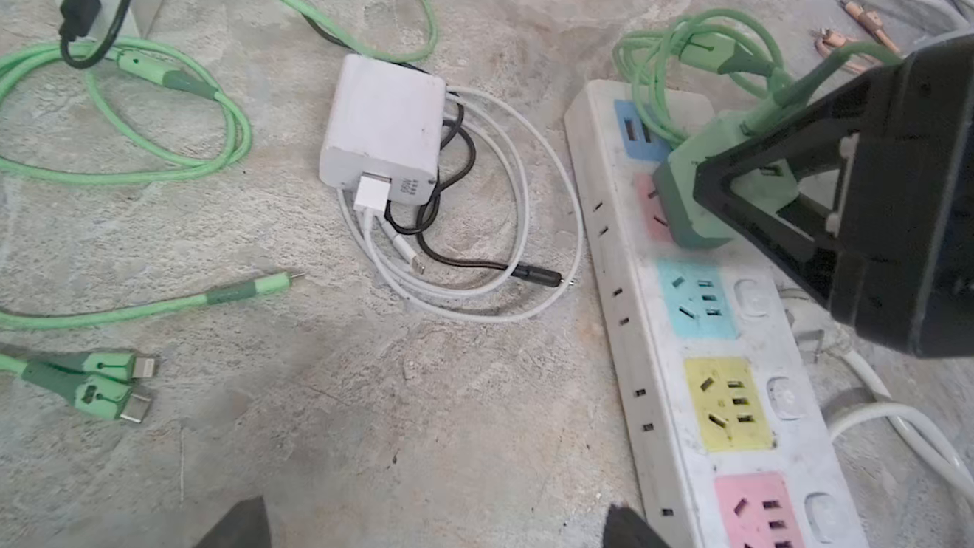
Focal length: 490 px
(1) Suppose the plug gets flicked horizontally so it leaves the picture as soon as possible. Does it go left or right?
(A) left
(B) right
Solution: B
(2) If the camera pans left, will the plug drift toward the middle of the frame?
(A) no
(B) yes
Solution: A
(3) A tight bounding box around the strip must grow to also include the white charger. Which side edge has to be pushed outward, the left or right one?
(A) right
(B) left
Solution: B
(4) Seen from the camera, in which direction would pushing the white charger sideways never bring it nearer to the strip: right or left?
(A) right
(B) left
Solution: B
